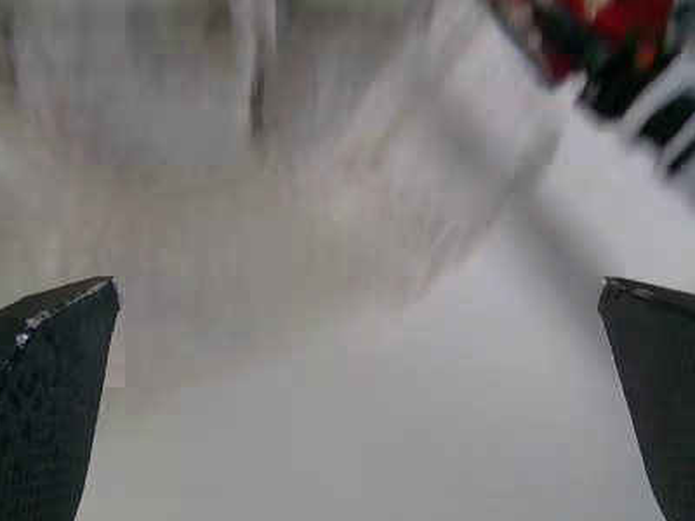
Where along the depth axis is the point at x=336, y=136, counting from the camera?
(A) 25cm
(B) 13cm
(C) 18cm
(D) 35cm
D

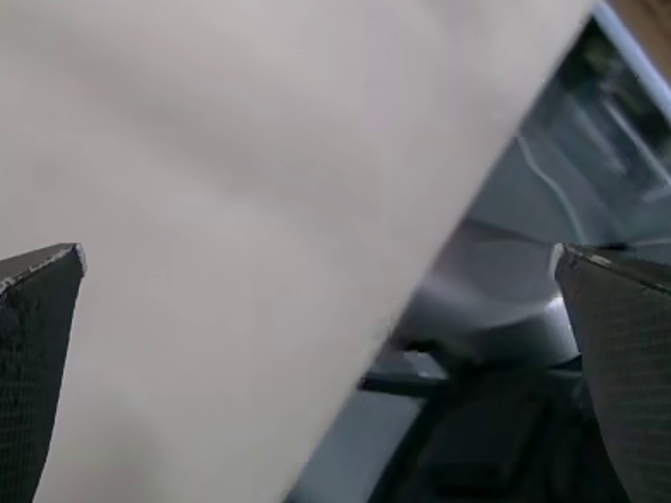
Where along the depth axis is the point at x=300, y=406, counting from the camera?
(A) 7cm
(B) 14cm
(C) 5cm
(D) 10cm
B

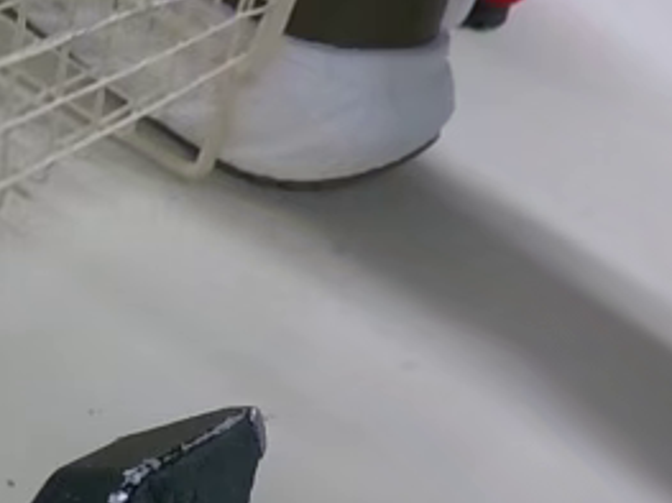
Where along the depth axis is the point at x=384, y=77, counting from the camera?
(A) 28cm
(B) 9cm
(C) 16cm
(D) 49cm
A

